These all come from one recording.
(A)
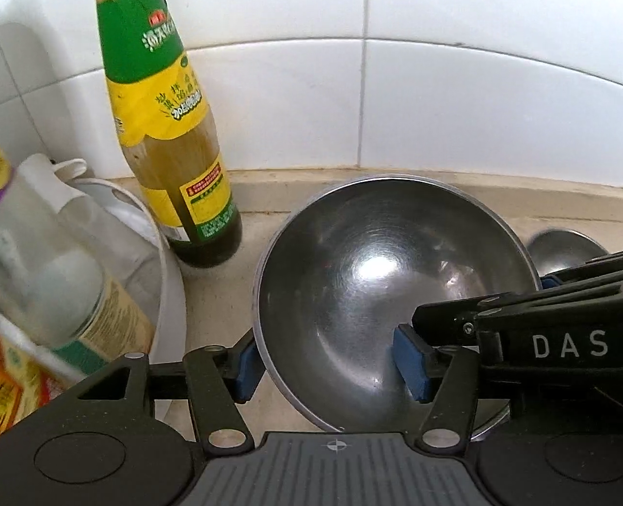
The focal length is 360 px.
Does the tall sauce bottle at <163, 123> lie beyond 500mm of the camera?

no

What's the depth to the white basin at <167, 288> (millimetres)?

237

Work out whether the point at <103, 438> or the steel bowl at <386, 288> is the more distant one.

steel bowl at <386, 288>

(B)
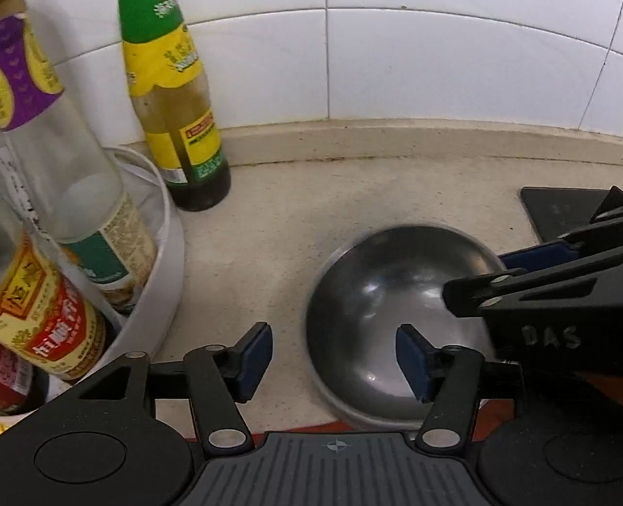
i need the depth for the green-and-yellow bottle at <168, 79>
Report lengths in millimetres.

236

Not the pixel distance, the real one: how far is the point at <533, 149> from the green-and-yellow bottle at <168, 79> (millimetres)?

398

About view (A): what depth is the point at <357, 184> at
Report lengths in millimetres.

152

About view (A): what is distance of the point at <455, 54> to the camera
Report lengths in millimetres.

220

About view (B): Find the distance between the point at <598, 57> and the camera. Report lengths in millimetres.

264

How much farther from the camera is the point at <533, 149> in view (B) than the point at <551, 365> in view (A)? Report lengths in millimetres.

298

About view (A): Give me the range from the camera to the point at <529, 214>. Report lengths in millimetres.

323

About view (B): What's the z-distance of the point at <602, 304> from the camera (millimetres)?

57

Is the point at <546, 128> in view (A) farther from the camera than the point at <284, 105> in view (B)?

no

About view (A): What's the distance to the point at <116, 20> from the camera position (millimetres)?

144

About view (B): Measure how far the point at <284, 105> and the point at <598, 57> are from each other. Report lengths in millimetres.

364

